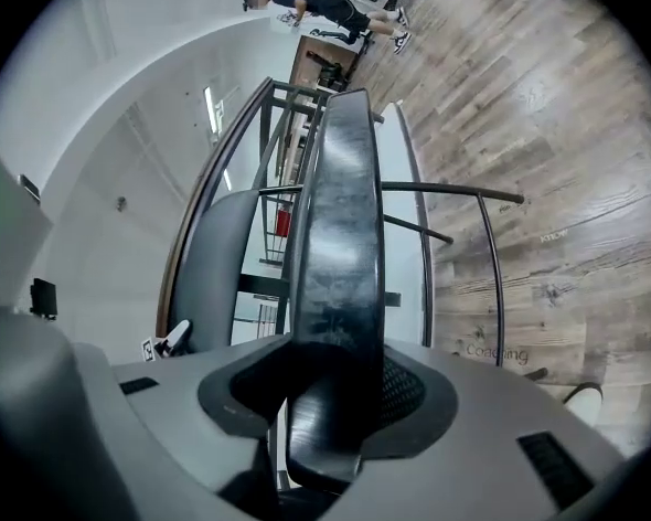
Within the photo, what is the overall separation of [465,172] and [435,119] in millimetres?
434

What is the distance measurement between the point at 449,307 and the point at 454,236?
26.8 cm

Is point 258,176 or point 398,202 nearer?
point 258,176

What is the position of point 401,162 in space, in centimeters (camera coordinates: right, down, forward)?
(43.6, -56.1, 81.6)

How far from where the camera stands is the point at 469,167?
0.474 metres

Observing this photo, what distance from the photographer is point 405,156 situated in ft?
2.609

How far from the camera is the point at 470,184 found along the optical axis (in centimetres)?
47.5

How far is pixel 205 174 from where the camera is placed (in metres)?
0.509

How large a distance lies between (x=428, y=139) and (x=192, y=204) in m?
1.141

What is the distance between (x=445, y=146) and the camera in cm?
58.1

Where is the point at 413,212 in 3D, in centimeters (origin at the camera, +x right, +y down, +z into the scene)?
(41.8, -22.6, 71.5)

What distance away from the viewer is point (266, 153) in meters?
0.649

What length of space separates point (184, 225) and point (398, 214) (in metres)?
0.916

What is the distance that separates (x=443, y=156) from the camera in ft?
1.955

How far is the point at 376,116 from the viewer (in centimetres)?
99.4

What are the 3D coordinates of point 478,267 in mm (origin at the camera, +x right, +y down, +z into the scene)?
(510, 31, 437)

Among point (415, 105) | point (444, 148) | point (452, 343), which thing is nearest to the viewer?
point (452, 343)

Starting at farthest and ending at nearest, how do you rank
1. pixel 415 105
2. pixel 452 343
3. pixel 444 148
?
1. pixel 415 105
2. pixel 444 148
3. pixel 452 343

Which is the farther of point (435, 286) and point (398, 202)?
point (398, 202)

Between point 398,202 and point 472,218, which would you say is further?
point 398,202

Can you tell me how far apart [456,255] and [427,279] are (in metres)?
0.147

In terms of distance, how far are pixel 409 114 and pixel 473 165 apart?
2.350 ft

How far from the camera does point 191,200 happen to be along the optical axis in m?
0.475
